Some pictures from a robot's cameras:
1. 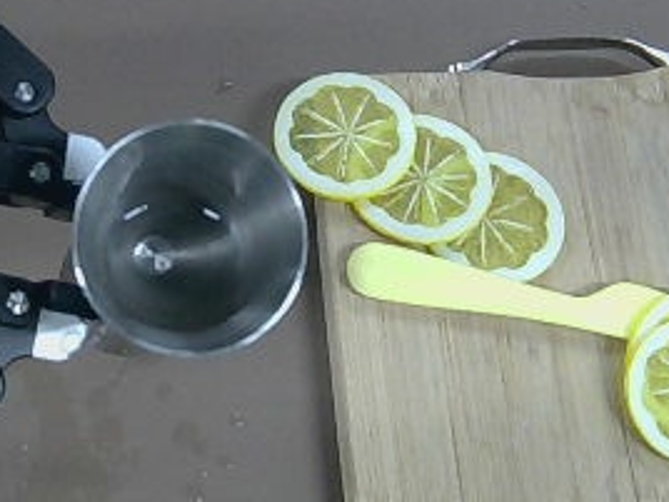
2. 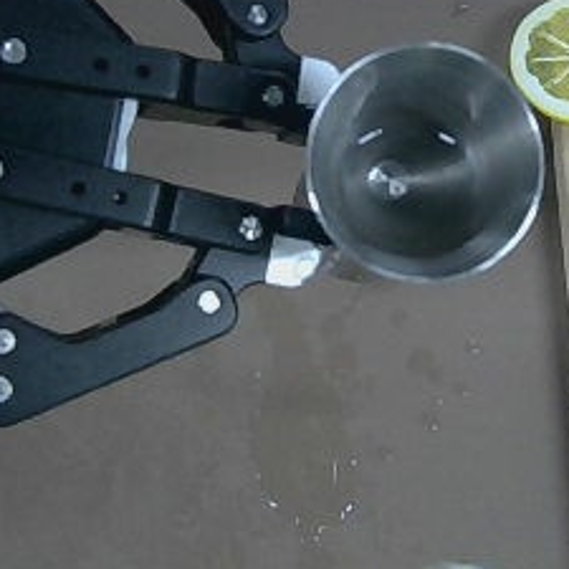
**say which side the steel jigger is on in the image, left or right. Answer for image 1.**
left

